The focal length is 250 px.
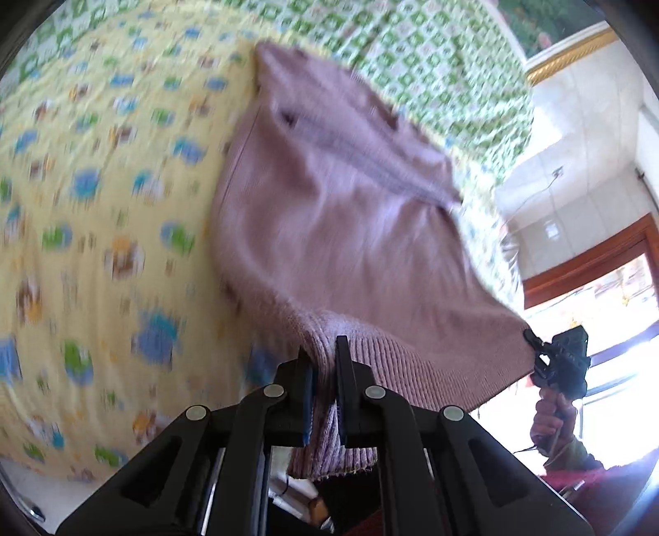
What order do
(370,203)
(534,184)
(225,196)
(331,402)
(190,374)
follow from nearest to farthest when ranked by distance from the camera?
(331,402)
(190,374)
(225,196)
(370,203)
(534,184)

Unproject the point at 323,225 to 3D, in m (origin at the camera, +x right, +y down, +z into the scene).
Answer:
(-0.001, -0.057, 0.279)

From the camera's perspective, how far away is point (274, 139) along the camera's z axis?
25.6cm

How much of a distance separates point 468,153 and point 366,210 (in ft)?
2.29

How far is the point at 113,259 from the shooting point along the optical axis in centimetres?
13.7

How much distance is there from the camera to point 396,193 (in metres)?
0.40

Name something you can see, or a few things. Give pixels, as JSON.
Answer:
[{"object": "window", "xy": [618, 330]}]

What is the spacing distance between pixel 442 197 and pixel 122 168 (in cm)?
53.5

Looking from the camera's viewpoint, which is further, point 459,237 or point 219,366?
point 459,237

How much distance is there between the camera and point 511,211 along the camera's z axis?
5.403ft

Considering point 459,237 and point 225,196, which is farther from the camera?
point 459,237

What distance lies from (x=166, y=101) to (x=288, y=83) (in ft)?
0.61

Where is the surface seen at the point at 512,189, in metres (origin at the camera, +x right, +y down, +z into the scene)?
(1.370, -0.639, 1.399)

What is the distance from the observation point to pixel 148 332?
14.0cm

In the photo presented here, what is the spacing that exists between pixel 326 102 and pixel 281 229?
0.26 meters

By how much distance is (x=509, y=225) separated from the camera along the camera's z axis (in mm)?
1835

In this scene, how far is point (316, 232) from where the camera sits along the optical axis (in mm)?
269

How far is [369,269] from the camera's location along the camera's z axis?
0.30 m
